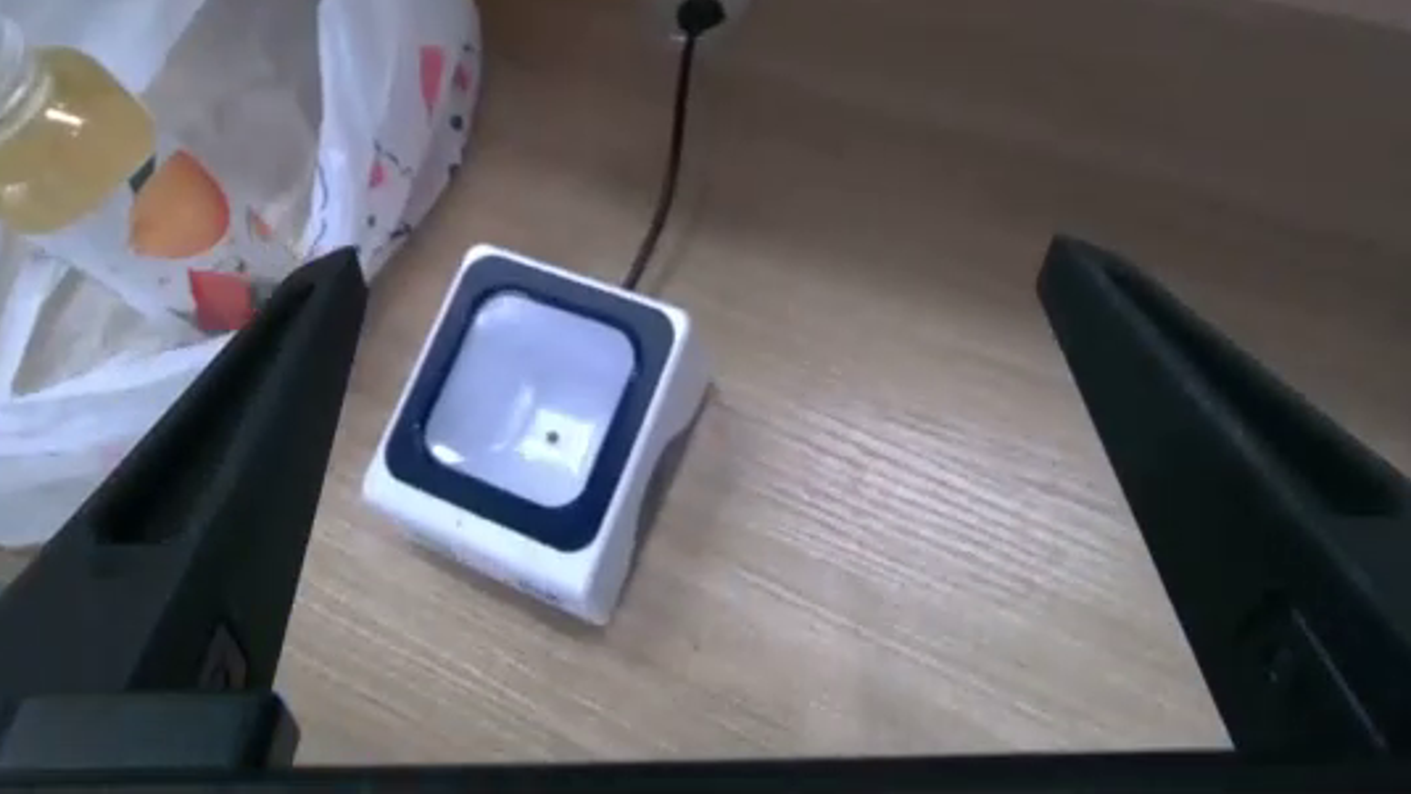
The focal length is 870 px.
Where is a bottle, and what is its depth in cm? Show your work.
Location: (146, 244)
Edge pixels: (14, 229), (135, 100)
Span in the image = √((135 − 14)² + (229 − 100)²) = 177 px
Real span ≈ 6.1 cm
Distance from the camera = focal length × real span ÷ span in the image = 870 × 6.1 ÷ 177 = 30.0 cm
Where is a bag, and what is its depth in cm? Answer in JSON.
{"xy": [346, 56], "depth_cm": 35.4}
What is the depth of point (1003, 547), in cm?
31.9
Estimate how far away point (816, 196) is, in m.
0.39
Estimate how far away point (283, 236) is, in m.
0.39
